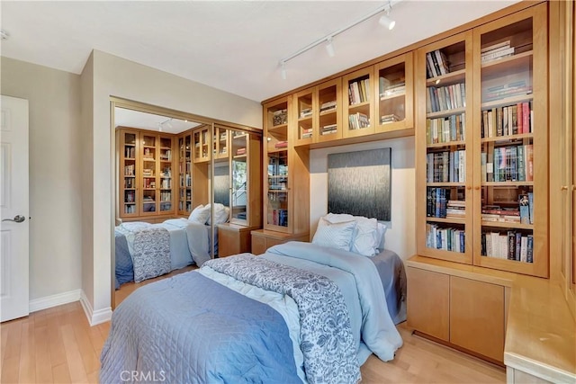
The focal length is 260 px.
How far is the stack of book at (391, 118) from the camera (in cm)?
250.2
